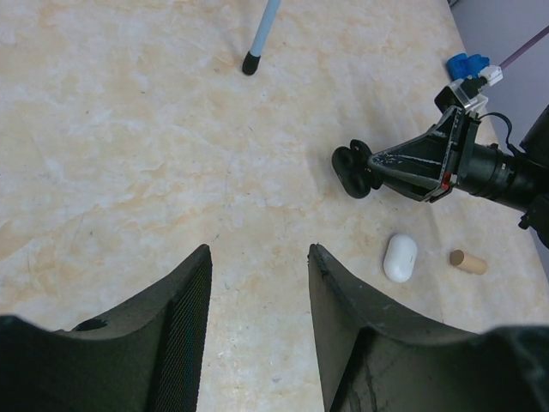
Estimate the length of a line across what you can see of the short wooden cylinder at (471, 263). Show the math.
True span ≈ 6.0 cm
Edges: (449, 254), (487, 271)
Span in the image = √((487 - 449)² + (271 - 254)²) = 42 px
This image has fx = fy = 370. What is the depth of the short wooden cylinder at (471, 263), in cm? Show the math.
Depth = focal length × true span / span in the image = 370 × 6.0 / 42 = 52.9 cm
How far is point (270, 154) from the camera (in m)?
0.456
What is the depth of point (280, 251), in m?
0.423
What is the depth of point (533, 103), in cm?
69.0
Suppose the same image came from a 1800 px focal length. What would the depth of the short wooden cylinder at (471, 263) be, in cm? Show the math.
Depth = focal length × true span / span in the image = 1800 × 6.0 / 42 = 257.1 cm
